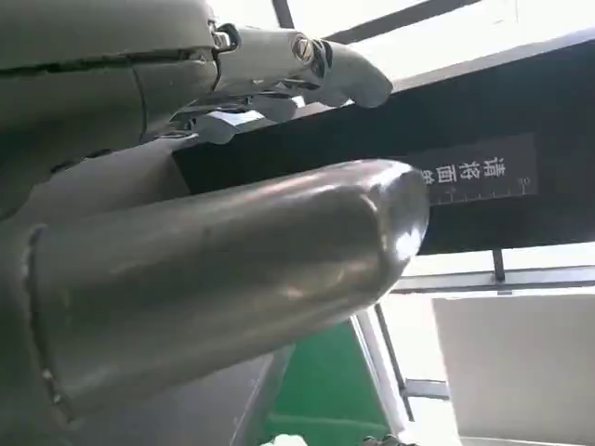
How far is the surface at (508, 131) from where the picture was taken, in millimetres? 234 millimetres
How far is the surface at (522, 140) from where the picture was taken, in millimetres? 234 millimetres
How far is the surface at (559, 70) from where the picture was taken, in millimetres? 212 millimetres
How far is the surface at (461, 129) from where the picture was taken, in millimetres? 240 millimetres
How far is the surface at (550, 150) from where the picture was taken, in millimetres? 233 millimetres
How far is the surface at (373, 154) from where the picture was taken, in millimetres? 264 millimetres
